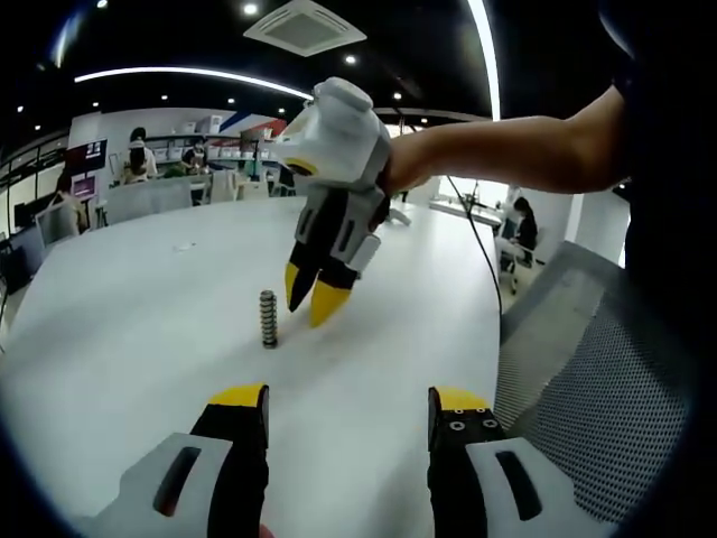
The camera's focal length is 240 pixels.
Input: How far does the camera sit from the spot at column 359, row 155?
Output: 15.1 centimeters
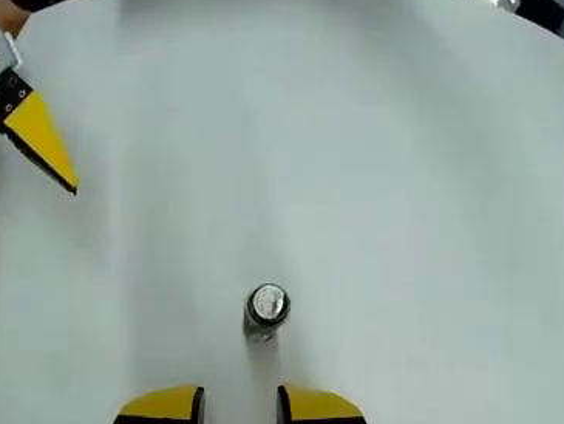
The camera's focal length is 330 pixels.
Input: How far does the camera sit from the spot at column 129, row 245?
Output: 16.1 centimeters
